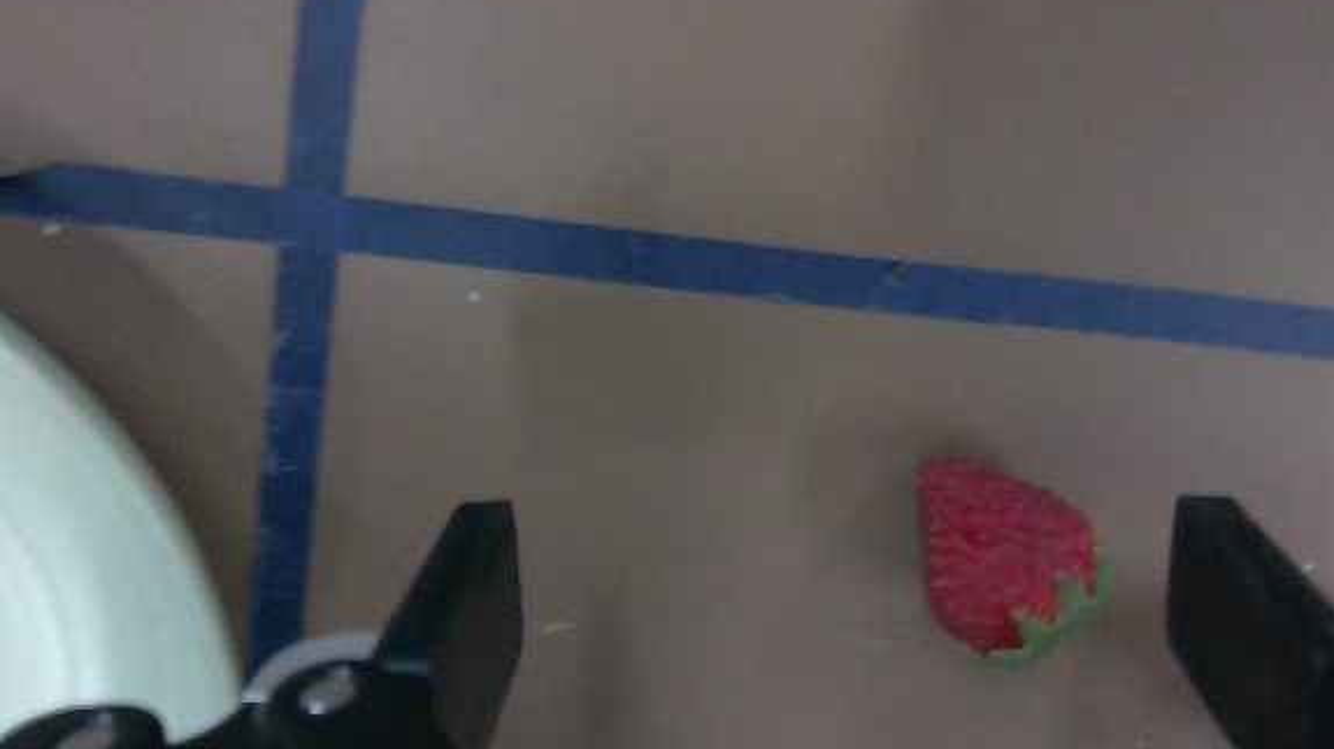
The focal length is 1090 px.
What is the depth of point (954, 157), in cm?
18.8
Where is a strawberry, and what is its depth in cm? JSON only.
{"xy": [1014, 571], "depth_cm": 18.4}
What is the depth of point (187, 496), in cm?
18.7
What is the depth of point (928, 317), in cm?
19.5
